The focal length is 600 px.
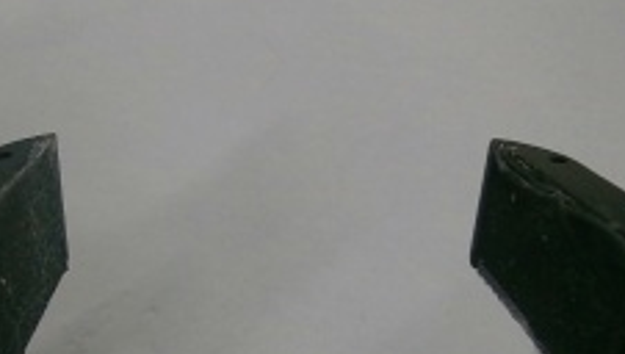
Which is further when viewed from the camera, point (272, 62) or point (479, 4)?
point (479, 4)

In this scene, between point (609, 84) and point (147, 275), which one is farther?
point (609, 84)

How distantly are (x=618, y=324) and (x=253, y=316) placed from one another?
91 millimetres

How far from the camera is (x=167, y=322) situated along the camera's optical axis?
143 millimetres

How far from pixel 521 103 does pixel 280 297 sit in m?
0.121

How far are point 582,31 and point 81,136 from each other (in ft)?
0.666

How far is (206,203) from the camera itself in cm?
16.3

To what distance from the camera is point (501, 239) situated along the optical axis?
104mm

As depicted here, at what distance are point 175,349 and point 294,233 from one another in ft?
0.153

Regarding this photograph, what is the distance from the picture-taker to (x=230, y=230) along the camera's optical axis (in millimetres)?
162

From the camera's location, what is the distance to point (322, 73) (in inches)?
7.90

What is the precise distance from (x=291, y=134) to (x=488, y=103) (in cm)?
7.7

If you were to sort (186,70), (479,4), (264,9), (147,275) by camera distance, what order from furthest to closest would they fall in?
1. (479,4)
2. (264,9)
3. (186,70)
4. (147,275)

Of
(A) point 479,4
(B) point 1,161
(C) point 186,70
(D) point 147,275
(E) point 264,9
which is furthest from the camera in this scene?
(A) point 479,4

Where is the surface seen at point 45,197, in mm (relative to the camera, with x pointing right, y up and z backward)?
(-45, -3, -96)

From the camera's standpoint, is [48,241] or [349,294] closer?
[48,241]

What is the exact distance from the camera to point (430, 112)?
0.209 m

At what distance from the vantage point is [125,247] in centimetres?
14.9

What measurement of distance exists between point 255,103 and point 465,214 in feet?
0.241

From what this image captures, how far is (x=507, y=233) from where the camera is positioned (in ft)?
0.336

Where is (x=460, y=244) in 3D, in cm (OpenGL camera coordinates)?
(4.3, -2.0, -18.7)

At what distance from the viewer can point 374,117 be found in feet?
0.654

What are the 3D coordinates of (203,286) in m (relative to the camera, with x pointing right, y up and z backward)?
(-0.028, -0.028, -0.152)
